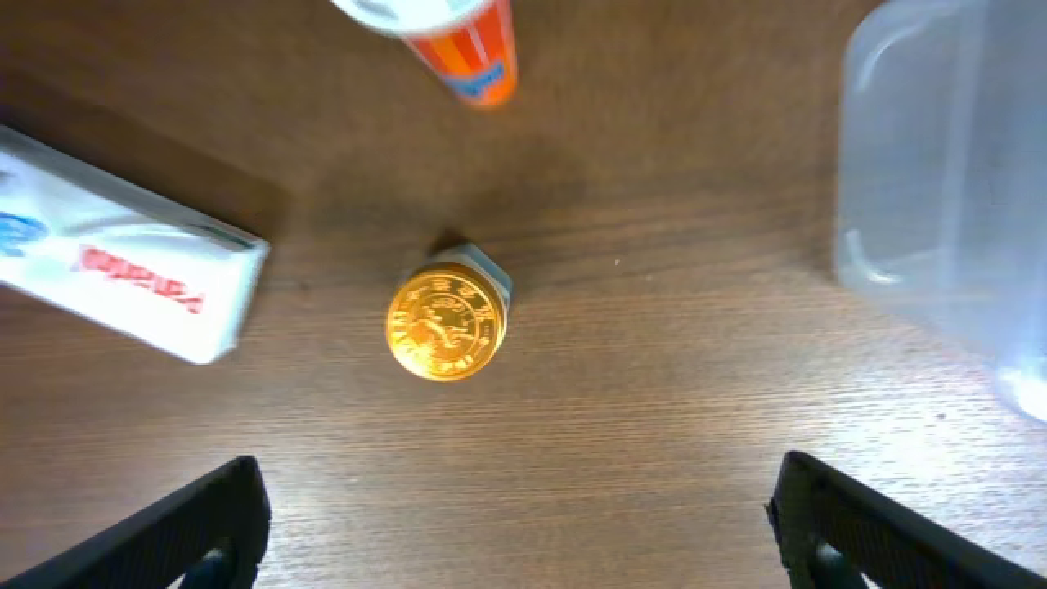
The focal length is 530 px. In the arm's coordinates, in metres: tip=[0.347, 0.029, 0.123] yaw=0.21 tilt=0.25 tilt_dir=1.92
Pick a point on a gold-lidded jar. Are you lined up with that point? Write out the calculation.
Gold-lidded jar: at (449, 310)
Where the gripper would land: (534, 308)
Gap right in the image ≈ -0.027 m
Gap up in the image ≈ 0.011 m
Image right, in the arm's axes = (cos(yaw), sin(yaw)) = (cos(0.21), sin(0.21)) = (0.978, 0.208)
Image up, in the arm's axes = (-sin(yaw), cos(yaw)) = (-0.208, 0.978)
Move = gap right × image right + gap up × image up = -0.027 × (0.978, 0.208) + 0.011 × (-0.208, 0.978) = (-0.029, 0.005) m
Goal = tip + move = (0.347, 0.029) + (-0.029, 0.005) = (0.318, 0.034) m
Distance to move = √((-0.029)² + 0.005²) = 0.029 m
Lined up (within 0.02 m)? 0.029 ≥ 0.02, so no
